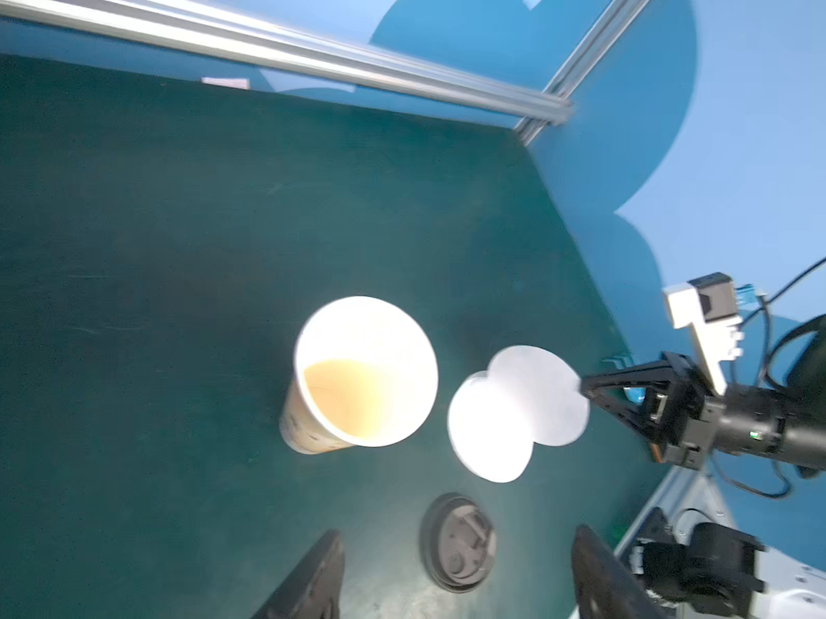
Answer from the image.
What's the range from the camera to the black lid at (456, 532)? 14.2 in.
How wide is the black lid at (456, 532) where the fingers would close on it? 3.2 in.
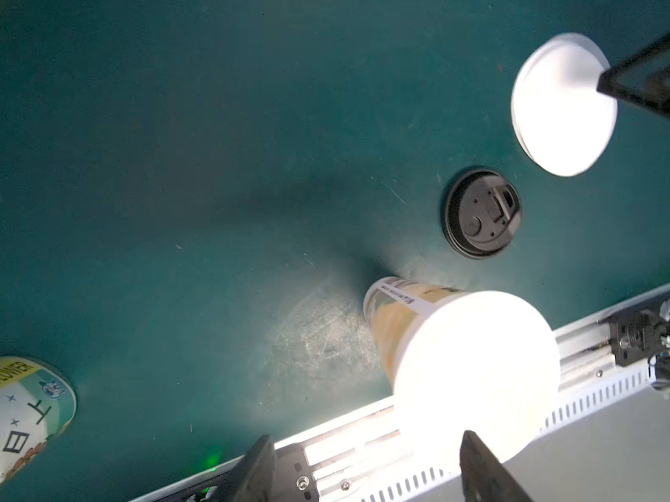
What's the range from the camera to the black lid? 11.7 in.
